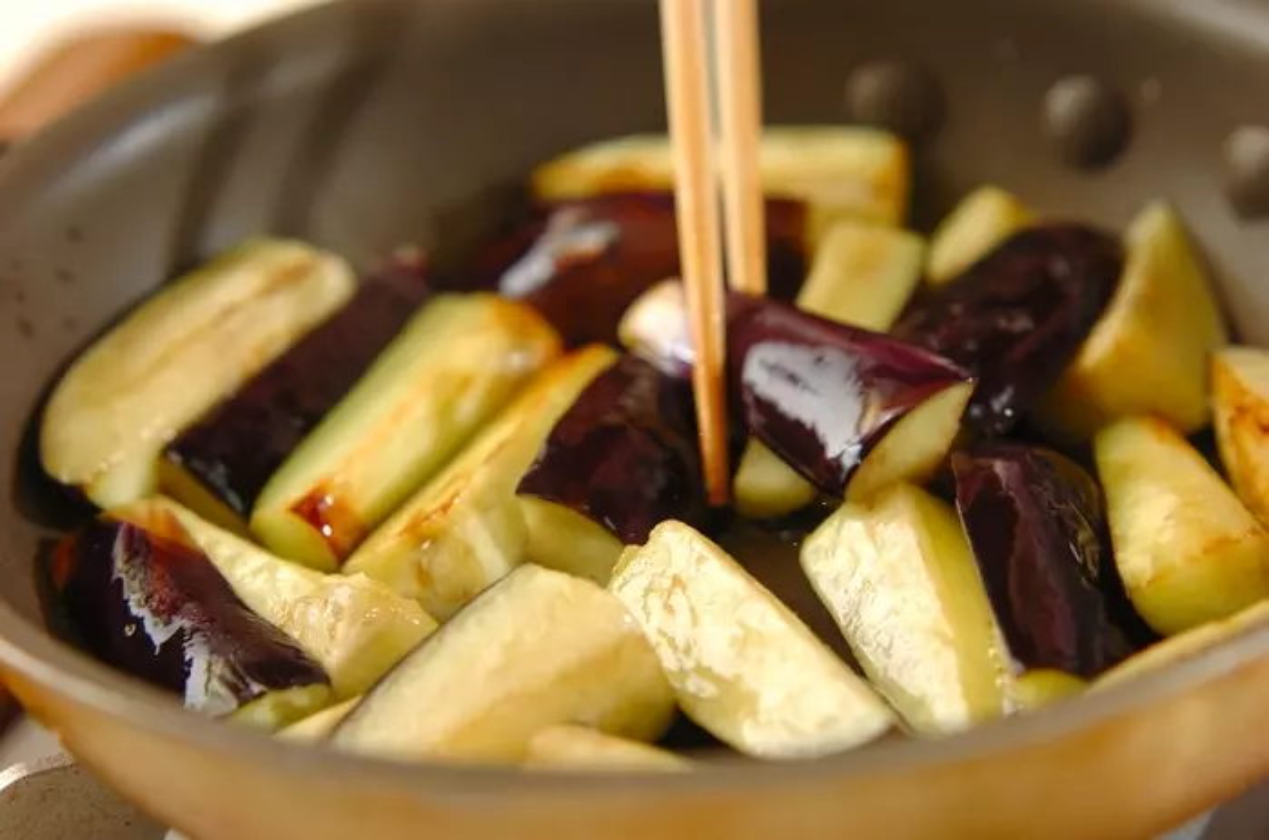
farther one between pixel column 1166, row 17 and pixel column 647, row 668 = pixel column 1166, row 17
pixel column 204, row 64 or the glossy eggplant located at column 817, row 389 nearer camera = glossy eggplant located at column 817, row 389
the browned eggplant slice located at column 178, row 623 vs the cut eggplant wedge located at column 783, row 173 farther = cut eggplant wedge
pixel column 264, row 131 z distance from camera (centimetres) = 45
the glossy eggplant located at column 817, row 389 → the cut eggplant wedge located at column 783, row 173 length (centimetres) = 9
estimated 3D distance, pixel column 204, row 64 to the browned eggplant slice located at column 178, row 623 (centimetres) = 14
